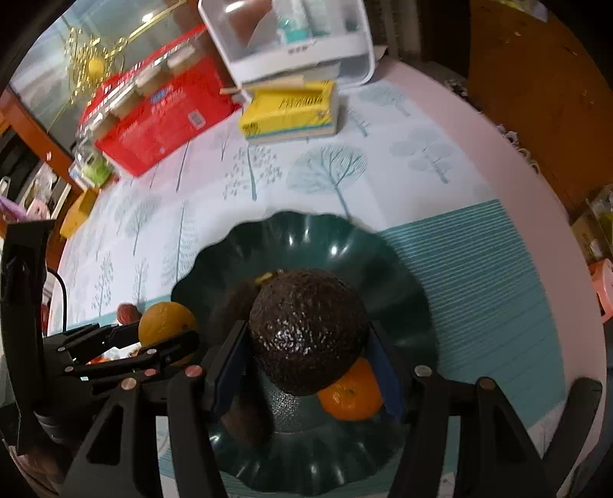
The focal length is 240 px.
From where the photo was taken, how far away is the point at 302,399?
156mm

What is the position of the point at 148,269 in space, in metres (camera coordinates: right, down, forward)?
(-0.218, 0.007, 0.268)

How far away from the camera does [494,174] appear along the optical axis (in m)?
0.20

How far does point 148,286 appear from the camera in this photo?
0.26 m

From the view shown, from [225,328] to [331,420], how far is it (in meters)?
0.11

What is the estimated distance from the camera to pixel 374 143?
0.25 meters

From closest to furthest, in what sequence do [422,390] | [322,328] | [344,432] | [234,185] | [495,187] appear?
[422,390], [322,328], [344,432], [495,187], [234,185]

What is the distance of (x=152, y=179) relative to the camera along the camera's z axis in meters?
0.37

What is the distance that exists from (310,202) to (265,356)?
0.573 feet

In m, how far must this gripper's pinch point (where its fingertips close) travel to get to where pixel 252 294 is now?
0.07

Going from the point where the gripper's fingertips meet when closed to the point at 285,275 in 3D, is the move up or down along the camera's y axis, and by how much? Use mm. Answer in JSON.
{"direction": "up", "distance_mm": 31}

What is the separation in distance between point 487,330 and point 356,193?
18.0 cm

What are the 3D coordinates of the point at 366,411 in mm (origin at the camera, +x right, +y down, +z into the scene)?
(36, 90, 119)

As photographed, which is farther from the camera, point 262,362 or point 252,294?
point 252,294

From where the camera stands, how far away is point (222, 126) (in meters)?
0.38

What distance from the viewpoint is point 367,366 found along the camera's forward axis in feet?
0.43

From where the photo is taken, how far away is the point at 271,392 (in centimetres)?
16.3

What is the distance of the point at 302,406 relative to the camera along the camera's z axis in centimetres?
15.4

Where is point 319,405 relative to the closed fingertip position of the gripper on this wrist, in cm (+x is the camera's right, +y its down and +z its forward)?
(0.8, 6.9, 2.2)

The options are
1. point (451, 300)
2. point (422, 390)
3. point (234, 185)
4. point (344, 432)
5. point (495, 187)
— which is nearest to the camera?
point (422, 390)

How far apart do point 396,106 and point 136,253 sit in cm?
45.8

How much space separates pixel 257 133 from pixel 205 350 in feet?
0.92

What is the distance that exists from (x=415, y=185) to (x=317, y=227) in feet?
0.39

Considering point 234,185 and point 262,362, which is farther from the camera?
point 234,185

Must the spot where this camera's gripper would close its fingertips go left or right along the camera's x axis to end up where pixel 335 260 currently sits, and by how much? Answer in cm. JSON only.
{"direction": "right", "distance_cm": 2.2}

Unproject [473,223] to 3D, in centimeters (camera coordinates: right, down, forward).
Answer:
(16.1, -3.9, 18.3)

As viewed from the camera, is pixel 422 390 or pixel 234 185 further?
pixel 234 185
